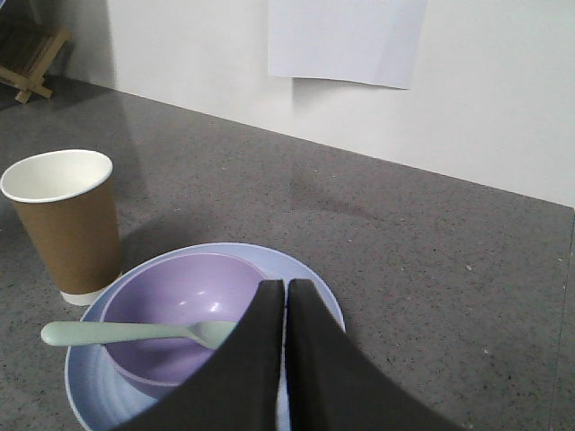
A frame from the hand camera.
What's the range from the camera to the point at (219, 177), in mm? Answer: 650 mm
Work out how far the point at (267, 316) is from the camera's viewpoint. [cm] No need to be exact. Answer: 9 cm
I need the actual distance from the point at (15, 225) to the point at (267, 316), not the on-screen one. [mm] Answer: 560 mm
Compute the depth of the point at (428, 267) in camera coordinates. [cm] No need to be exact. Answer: 49 cm
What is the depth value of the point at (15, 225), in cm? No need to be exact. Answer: 55 cm
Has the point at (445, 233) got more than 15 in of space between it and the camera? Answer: Yep
